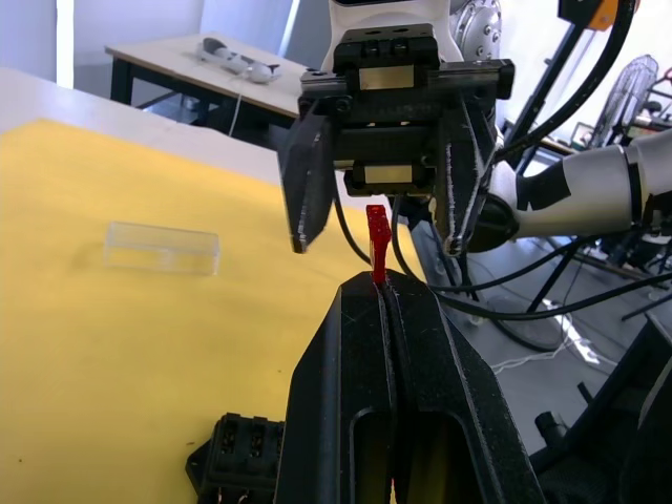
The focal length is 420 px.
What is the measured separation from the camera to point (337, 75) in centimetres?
15.9

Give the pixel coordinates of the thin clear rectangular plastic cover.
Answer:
[162, 247]

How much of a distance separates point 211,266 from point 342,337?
33.0 centimetres

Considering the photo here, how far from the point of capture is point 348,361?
0.206 feet

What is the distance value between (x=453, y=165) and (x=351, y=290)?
2.27 inches

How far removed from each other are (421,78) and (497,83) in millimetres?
27

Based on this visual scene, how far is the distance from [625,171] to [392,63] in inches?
10.10

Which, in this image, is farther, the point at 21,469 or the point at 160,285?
the point at 160,285

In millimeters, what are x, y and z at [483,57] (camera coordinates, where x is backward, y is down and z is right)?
(-242, -114, 86)

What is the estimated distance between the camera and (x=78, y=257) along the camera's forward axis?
13.41 inches

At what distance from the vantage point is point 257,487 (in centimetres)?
20.3

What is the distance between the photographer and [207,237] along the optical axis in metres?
0.401

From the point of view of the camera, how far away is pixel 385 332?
69 millimetres

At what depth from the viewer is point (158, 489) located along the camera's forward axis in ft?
0.707

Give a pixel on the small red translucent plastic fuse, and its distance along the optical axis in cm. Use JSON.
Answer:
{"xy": [377, 240], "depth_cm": 9.5}

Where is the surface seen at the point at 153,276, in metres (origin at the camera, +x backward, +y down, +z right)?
(-0.348, 0.022, -0.154)

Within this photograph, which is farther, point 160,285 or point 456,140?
point 160,285

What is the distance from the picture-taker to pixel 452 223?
10.7 centimetres

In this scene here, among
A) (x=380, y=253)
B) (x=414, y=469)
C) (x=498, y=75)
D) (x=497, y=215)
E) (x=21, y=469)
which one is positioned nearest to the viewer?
(x=414, y=469)
